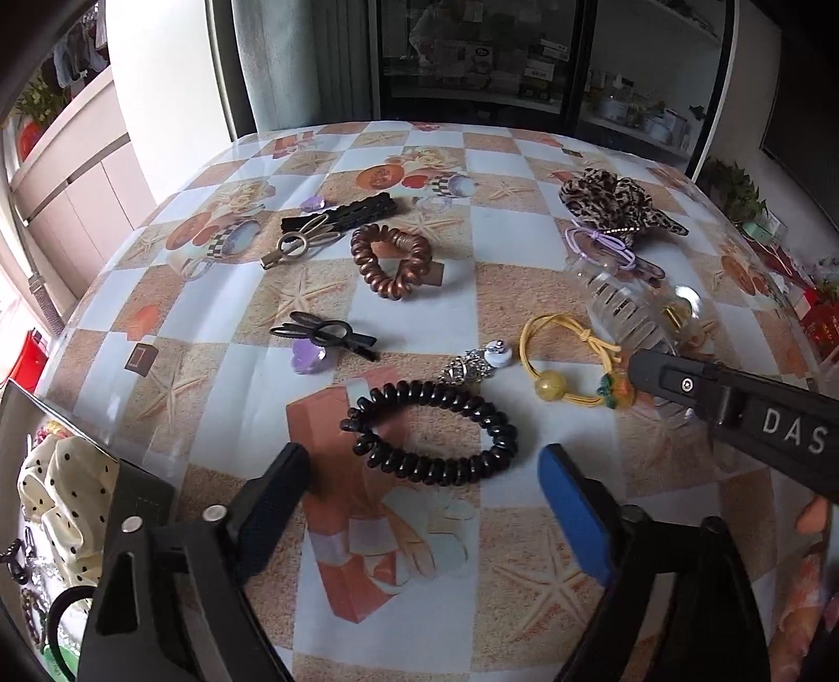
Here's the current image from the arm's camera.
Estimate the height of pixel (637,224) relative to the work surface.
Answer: 0.9 in
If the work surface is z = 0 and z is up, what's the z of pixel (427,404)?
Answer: 0.0 in
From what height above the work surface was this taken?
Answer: 4.8 in
